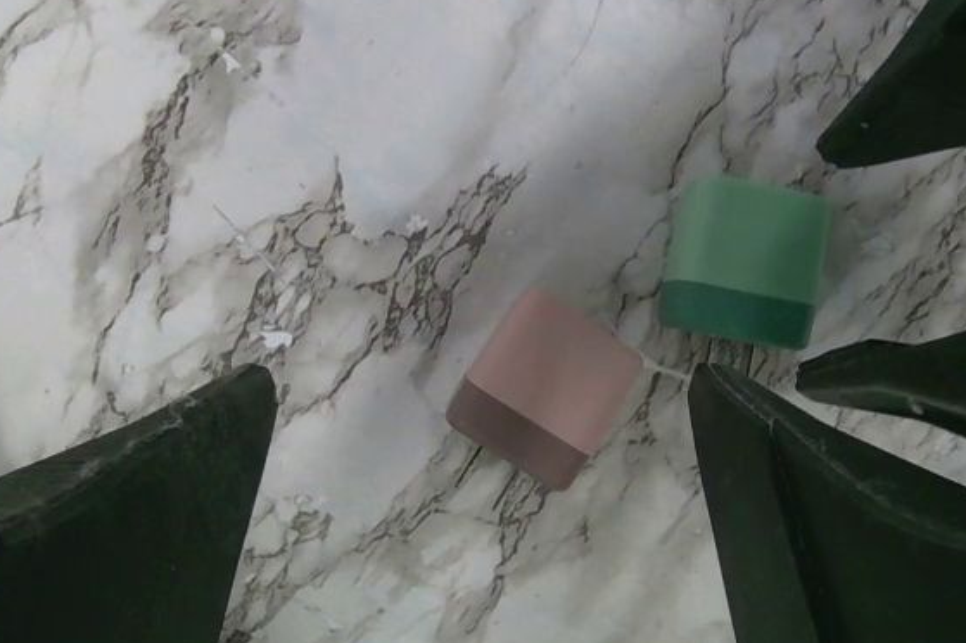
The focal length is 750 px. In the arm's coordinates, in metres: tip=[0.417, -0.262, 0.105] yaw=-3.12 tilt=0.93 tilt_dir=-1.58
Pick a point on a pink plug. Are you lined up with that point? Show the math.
Pink plug: at (546, 412)
Spot straight below the gripper: (486, 370)
Offset right in the image ≈ 0.017 m
Offset up in the image ≈ -0.011 m
Image right, in the arm's axes = (cos(yaw), sin(yaw)) = (cos(-3.12), sin(-3.12)) = (-1.000, -0.022)
Image up, in the arm's axes = (-sin(yaw), cos(yaw)) = (0.022, -1.000)
Move = offset right · image right + offset up · image up = 0.017 · (-1.000, -0.022) + (-0.011) · (0.022, -1.000) = (-0.017, 0.011) m
New position = tip + move = (0.417, -0.262) + (-0.017, 0.011) = (0.400, -0.251) m
Length of the move = √((-0.017)² + 0.011²) = 0.02025 m
Lined up (within 0.02 m)? 0.02025 ≥ 0.02, so no
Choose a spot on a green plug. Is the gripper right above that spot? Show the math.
Green plug: at (745, 260)
Spot straight below the gripper: (486, 370)
Offset right in the image ≈ 0.073 m
Offset up in the image ≈ 0.030 m
Image right, in the arm's axes = (cos(yaw), sin(yaw)) = (cos(-3.12), sin(-3.12)) = (-1.000, -0.022)
Image up, in the arm's axes = (-sin(yaw), cos(yaw)) = (0.022, -1.000)
Move = offset right · image right + offset up · image up = 0.073 · (-1.000, -0.022) + 0.030 · (0.022, -1.000) = (-0.072, -0.032) m
New position = tip + move = (0.417, -0.262) + (-0.072, -0.032) = (0.345, -0.294) m
Length of the move = √((-0.072)² + (-0.032)²) = 0.079 m
Lined up (within 0.02 m)? 0.079 ≥ 0.02, so no
